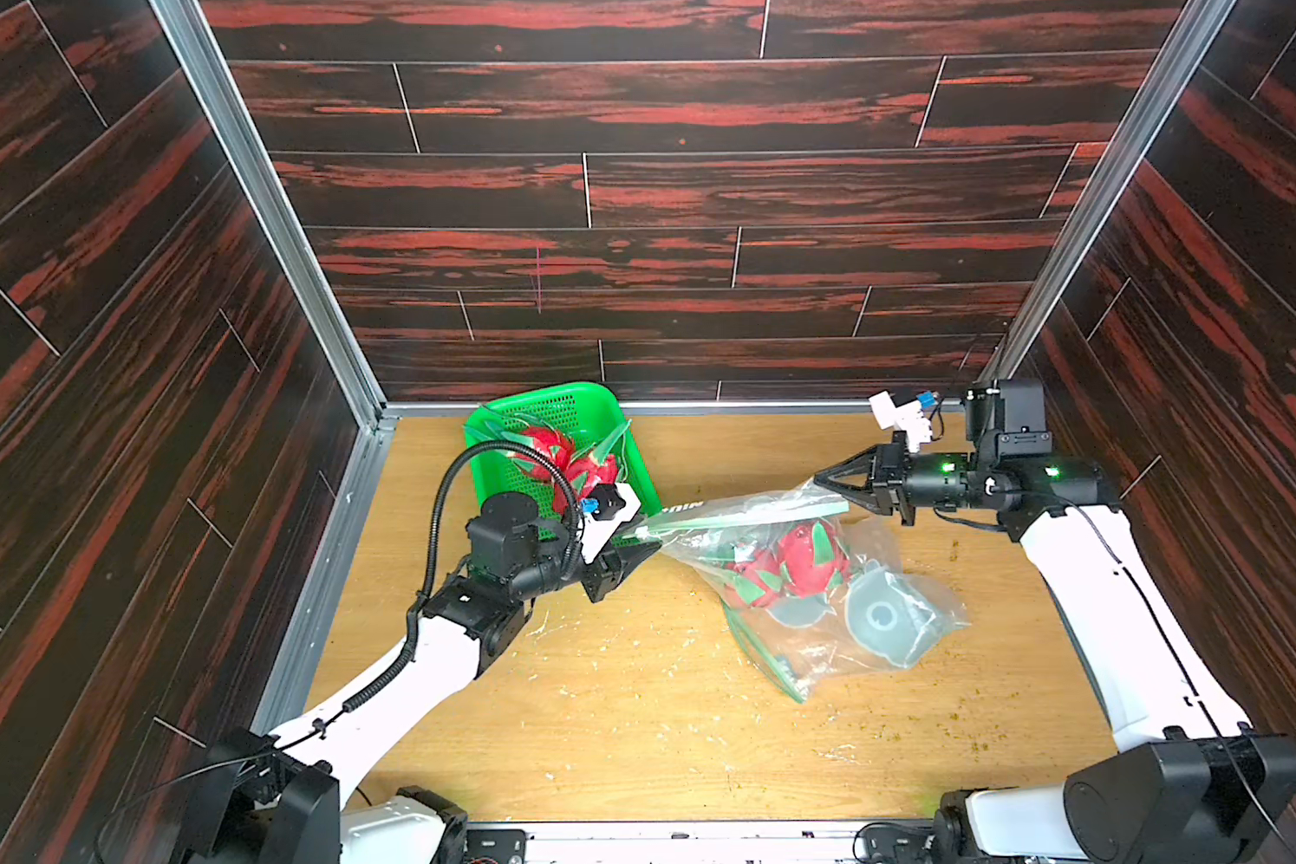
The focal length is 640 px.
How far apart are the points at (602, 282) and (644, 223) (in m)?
0.122
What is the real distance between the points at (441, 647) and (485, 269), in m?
0.652
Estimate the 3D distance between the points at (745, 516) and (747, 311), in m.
0.482
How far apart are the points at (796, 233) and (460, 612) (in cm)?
73.6
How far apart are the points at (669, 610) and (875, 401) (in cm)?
44.4
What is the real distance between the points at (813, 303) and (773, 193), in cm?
21.8
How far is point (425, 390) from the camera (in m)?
1.251
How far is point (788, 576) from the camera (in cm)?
83.1
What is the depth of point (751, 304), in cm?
106.8
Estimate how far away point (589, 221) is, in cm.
94.9
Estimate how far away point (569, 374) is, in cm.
120.0
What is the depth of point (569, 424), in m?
1.178
